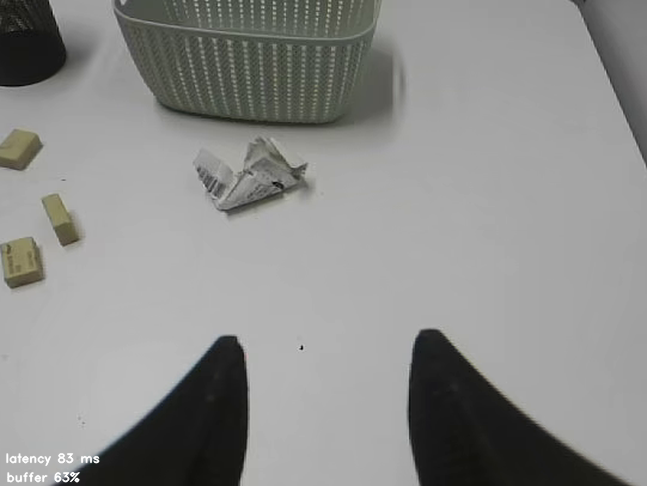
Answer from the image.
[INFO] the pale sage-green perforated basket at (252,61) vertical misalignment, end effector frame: Up by 2 cm.
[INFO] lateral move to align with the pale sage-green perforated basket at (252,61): Left by 5 cm.
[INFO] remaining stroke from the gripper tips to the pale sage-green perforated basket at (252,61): 37 cm.
